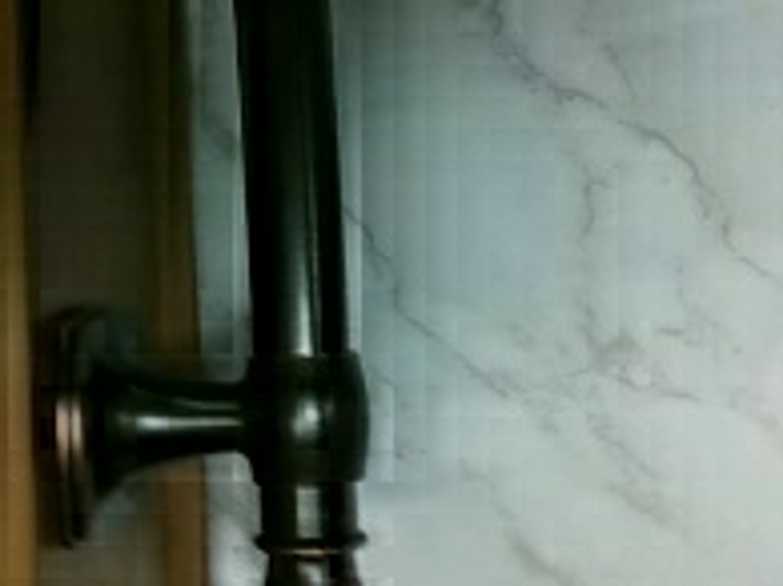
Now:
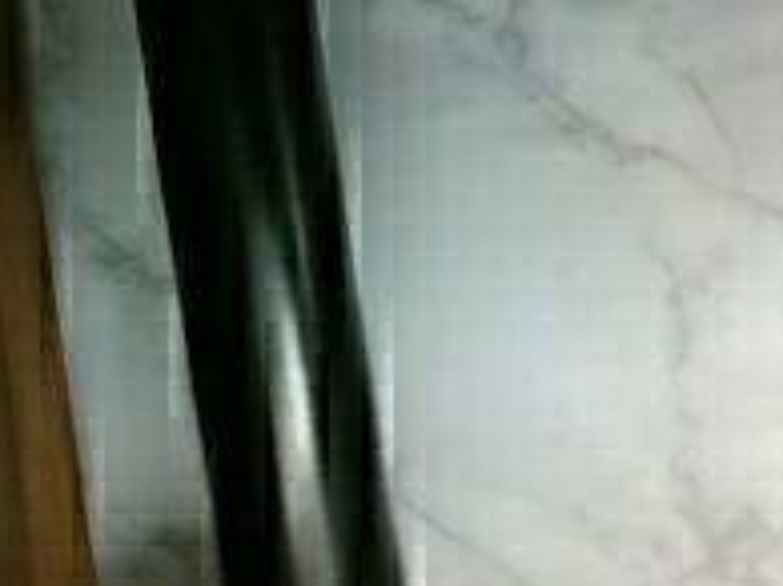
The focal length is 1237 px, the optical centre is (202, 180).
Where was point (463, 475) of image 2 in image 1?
[440, 297]
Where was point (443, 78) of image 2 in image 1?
[447, 40]
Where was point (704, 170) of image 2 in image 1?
[612, 108]
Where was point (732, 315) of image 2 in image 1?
[624, 203]
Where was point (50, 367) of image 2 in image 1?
[182, 206]
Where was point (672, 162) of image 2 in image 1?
[591, 102]
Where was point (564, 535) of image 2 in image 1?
[502, 340]
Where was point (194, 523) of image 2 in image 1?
hidden
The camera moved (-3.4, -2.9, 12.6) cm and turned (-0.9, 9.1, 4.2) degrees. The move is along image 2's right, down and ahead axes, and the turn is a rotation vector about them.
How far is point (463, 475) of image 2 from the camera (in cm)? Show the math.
In image 1: (440, 297)
Lens distortion: small
Without the rotation = (440, 297) rotated by (0.9, -9.1, -4.2) degrees = (248, 265)
Shift in x = 248 − 463 = -215 px
Pixels from centre = 248 − 202 = 46 px
Depth = (focal length × move right − pixels from centre × move ahead) / shift = (1237 × (-3.4) − 46 × 12.6) / (-215) = (-4205.8 − 579.6) / (-215) = -4785.4 / (-215) = 22.3 cm
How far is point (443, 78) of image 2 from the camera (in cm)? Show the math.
In image 1: (447, 40)
Lens distortion: small
Without the rotation = (447, 40) rotated by (0.9, -9.1, -4.2) degrees = (237, 13)
Shift in x = 237 − 443 = -206 px
Pixels from centre = 237 − 202 = 35 px
Depth = (focal length × move right − pixels from centre × move ahead) / shift = (1237 × (-3.4) − 35 × 12.6) / (-206) = (-4205.8 − 441) / (-206) = -4646.8 / (-206) = 22.6 cm
